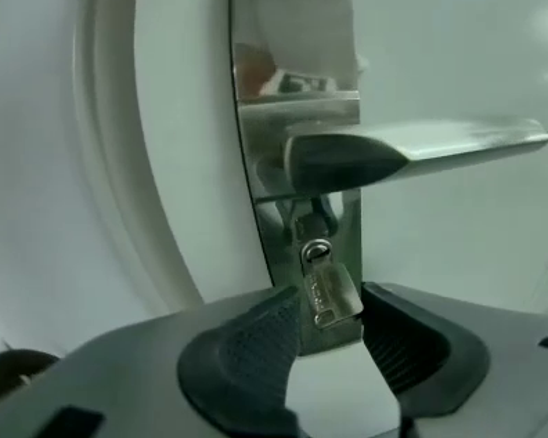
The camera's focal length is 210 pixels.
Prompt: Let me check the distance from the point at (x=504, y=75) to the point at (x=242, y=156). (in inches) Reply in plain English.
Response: The actual distance between the point at (x=504, y=75) and the point at (x=242, y=156) is close to 8.8 inches.

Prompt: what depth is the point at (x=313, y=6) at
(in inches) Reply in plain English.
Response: The point at (x=313, y=6) is at a depth of 2.8 inches.

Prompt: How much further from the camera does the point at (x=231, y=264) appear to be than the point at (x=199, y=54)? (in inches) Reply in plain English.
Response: Seen from the camera, the point at (x=231, y=264) lies further off than the point at (x=199, y=54) by about 2.2 inches.

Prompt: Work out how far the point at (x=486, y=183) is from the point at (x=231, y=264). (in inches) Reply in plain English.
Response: The distance separating the point at (x=486, y=183) and the point at (x=231, y=264) is roughly 8.9 inches.

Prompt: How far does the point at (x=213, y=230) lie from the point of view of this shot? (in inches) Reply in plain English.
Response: From the lens, the point at (x=213, y=230) is about 5.4 inches away.

